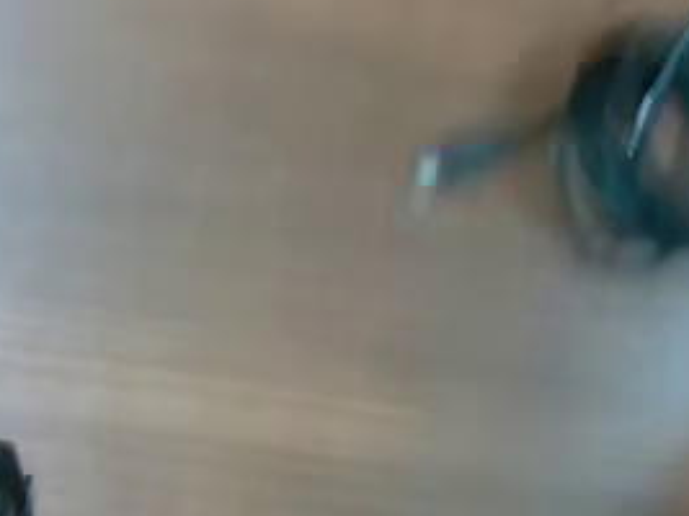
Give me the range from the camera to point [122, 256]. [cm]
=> 28.3 cm.
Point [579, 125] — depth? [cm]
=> 32.5 cm.
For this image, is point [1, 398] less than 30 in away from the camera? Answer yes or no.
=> Yes.
